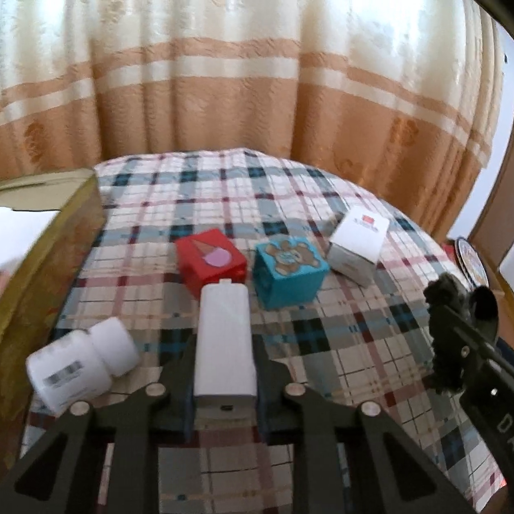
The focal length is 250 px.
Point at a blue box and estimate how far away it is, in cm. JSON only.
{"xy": [289, 270], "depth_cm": 14.2}
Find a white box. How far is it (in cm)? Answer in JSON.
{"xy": [357, 238], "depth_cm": 17.4}
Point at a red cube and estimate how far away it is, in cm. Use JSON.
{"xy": [207, 257], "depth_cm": 14.7}
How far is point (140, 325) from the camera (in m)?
0.148
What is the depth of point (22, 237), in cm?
18.5
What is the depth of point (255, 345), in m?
0.102
